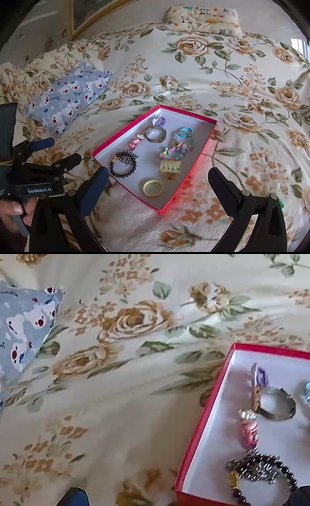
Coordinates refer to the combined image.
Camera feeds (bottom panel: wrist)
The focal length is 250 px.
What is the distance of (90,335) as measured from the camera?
65.1 centimetres

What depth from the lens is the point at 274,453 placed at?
0.25 meters

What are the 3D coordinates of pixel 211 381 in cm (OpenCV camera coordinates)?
(9.1, 0.1, 39.1)

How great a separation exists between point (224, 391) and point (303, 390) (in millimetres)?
127

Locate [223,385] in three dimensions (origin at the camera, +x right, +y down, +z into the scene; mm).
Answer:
(105, 8, 371)

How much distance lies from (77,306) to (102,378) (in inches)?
12.28

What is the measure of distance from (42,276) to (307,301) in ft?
2.58

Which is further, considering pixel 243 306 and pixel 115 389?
pixel 243 306

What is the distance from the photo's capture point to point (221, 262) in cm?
59.1

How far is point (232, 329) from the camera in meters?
0.57

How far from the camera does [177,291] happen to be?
623mm

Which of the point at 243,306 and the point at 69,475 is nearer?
the point at 69,475

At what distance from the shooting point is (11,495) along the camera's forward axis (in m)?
0.30

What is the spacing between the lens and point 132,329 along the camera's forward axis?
0.63 metres

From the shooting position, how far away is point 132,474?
0.898 feet

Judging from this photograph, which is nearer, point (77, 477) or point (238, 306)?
point (77, 477)

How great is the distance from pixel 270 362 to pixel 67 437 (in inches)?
14.49
